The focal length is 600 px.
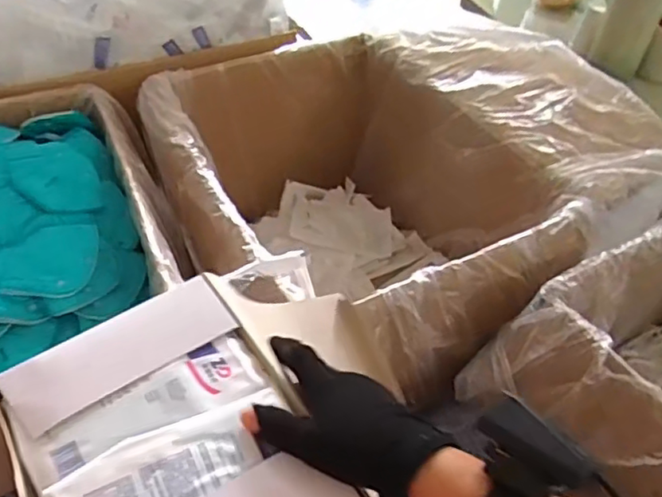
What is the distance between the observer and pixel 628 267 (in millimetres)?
699

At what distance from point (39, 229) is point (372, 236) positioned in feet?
1.804

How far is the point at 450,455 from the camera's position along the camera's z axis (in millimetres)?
368

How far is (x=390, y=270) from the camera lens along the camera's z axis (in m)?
1.039

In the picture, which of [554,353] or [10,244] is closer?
[554,353]

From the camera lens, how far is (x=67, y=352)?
1.554 feet

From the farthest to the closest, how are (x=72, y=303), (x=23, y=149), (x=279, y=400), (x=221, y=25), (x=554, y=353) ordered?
(x=221, y=25), (x=23, y=149), (x=72, y=303), (x=554, y=353), (x=279, y=400)

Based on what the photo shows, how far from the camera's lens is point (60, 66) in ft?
3.025

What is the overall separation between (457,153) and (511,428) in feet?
2.067

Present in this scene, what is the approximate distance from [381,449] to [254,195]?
0.817 metres

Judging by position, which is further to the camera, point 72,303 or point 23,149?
point 23,149

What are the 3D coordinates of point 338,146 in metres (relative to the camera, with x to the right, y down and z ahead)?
(0.014, -0.196, 1.186)

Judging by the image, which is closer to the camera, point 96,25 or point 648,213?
point 648,213

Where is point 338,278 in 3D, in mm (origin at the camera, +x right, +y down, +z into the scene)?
(12, 51, 997)

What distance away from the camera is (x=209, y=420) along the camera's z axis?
1.400ft

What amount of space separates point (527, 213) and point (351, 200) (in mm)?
398

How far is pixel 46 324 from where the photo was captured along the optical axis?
2.396ft

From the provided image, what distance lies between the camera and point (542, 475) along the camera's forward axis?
33.0cm

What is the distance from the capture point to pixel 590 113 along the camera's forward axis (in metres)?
0.837

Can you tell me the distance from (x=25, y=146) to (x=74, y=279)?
0.209 meters

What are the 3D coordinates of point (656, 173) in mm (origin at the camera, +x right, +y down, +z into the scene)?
(402, -90, 765)

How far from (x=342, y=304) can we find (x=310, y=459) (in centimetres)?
24.1

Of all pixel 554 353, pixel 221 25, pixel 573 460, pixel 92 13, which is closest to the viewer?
pixel 573 460
